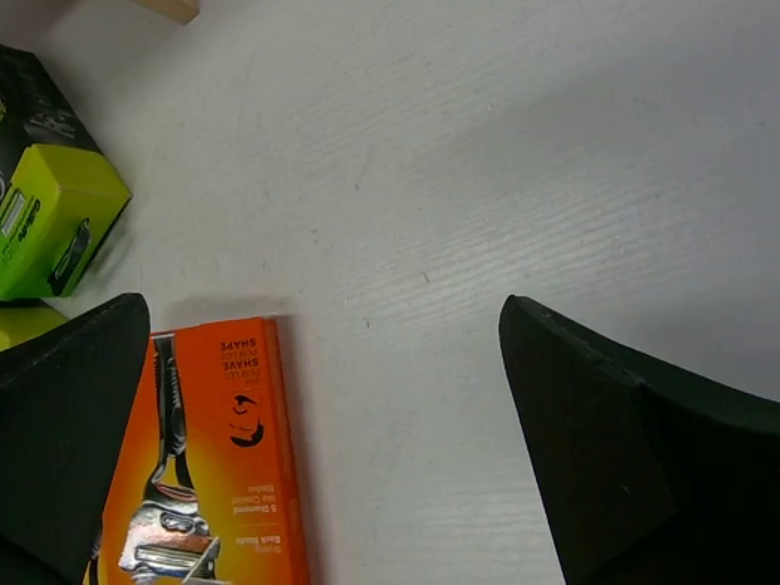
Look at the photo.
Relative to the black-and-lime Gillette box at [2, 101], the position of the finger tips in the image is lower.
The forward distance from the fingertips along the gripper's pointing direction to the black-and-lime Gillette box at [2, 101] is 23.4 centimeters.
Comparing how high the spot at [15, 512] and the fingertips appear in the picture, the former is lower.
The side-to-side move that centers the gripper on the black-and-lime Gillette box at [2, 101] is 21.4 centimeters left.
